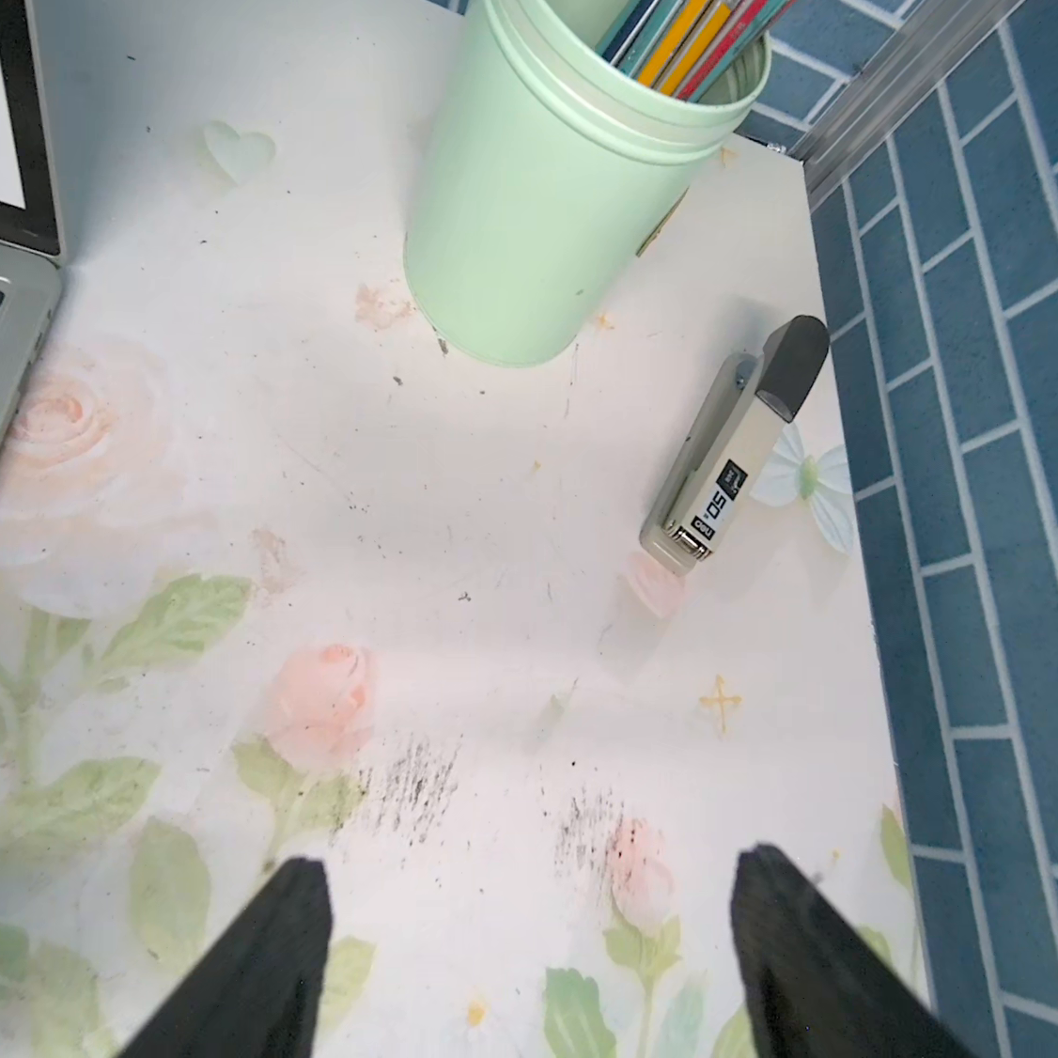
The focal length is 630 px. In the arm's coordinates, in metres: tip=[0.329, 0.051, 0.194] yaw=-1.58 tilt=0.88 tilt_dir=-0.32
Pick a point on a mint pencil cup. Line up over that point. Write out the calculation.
Mint pencil cup: pixel (542, 205)
Spot straight below the gripper: (360, 810)
Gap right in the picture: about 0.036 m
Gap up in the picture: about 0.209 m
Picture right, in the arm's axes = (cos(yaw), sin(yaw)) = (cos(-1.58), sin(-1.58)) = (-0.009, -1.000)
Picture up, in the arm's axes = (-sin(yaw), cos(yaw)) = (1.000, -0.009)
Move = gap right * picture right + gap up * picture up = 0.036 * (-0.009, -1.000) + 0.209 * (1.000, -0.009) = (0.209, -0.038) m
Goal = tip + move = (0.329, 0.051) + (0.209, -0.038) = (0.538, 0.013) m
Distance to move = sqrt(0.209^2 + (-0.038)^2) = 0.212 m
Lined up before moving (within 0.02 m)? 0.212 >= 0.02, so no
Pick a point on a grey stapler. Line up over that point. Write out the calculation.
Grey stapler: pixel (727, 447)
Spot straight below the gripper: (360, 810)
Gap right in the picture: about 0.167 m
Gap up in the picture: about 0.163 m
Picture right, in the arm's axes = (cos(yaw), sin(yaw)) = (cos(-1.58), sin(-1.58)) = (-0.009, -1.000)
Picture up, in the arm's axes = (-sin(yaw), cos(yaw)) = (1.000, -0.009)
Move = gap right * picture right + gap up * picture up = 0.167 * (-0.009, -1.000) + 0.163 * (1.000, -0.009) = (0.161, -0.168) m
Goal = tip + move = (0.329, 0.051) + (0.161, -0.168) = (0.490, -0.117) m
Distance to move = sqrt(0.161^2 + (-0.168)^2) = 0.233 m
Lined up before moving (within 0.02 m)? 0.233 >= 0.02, so no
